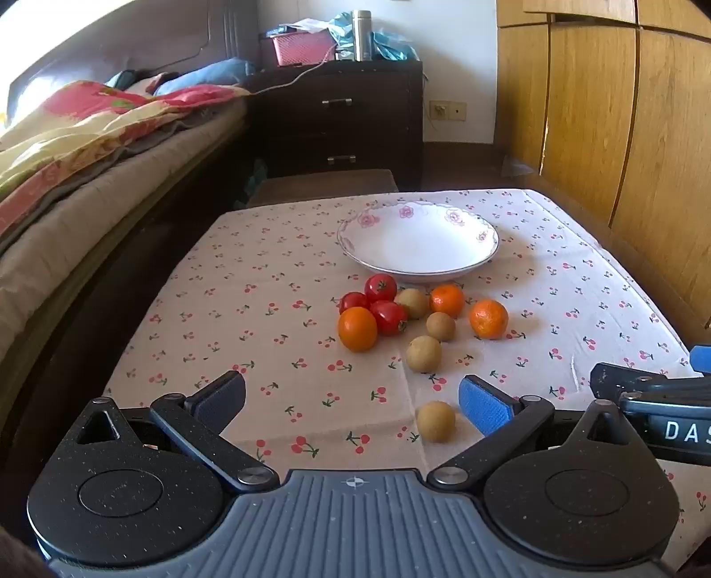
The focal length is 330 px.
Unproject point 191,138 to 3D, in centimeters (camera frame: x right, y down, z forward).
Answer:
(-31.2, -31.1, 52.5)

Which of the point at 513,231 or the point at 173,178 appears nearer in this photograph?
the point at 513,231

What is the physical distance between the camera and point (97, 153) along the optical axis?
309 mm

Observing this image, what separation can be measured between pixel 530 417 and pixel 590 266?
1.221ft

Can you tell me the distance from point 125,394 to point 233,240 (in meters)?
0.279

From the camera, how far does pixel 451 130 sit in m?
1.349

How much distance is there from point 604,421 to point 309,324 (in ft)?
0.854

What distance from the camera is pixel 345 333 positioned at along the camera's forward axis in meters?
0.267

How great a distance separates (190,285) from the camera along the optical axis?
0.361 m

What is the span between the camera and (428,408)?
20.8 cm

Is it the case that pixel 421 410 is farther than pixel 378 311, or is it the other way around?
pixel 378 311

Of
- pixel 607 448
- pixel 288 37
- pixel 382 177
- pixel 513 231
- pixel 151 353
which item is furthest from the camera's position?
pixel 288 37

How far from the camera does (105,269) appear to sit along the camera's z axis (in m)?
0.301

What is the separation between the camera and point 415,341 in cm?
25.4

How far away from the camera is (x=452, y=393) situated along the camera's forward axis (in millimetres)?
236

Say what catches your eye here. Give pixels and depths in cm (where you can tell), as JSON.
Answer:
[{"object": "plate", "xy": [485, 249]}, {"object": "table", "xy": [267, 276], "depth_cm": 37.1}]

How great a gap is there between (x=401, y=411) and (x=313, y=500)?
7.26 inches

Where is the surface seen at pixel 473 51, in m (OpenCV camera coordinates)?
(0.523, -1.101, 1.092)
